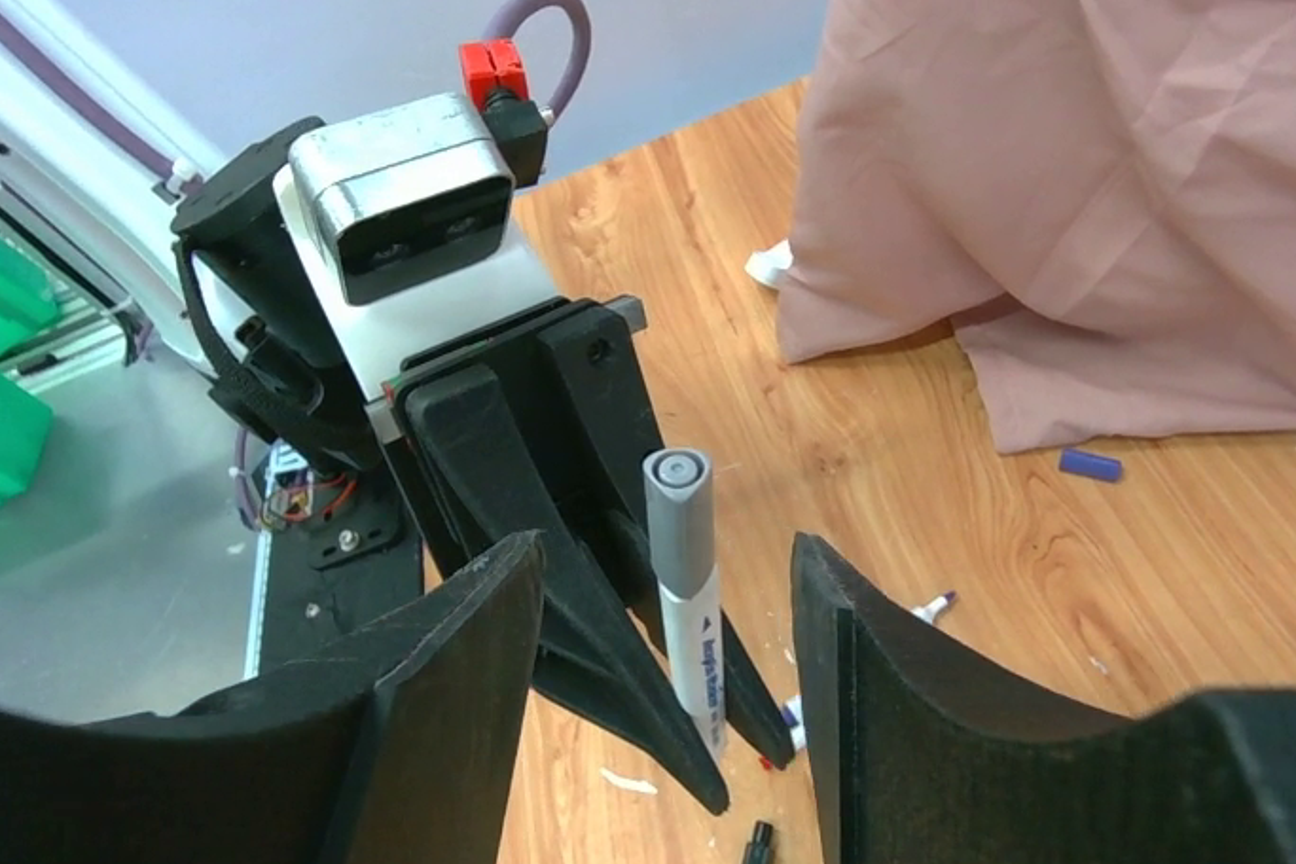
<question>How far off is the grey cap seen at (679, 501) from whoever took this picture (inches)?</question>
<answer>5.5 in</answer>
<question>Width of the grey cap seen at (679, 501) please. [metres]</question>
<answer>0.012 m</answer>
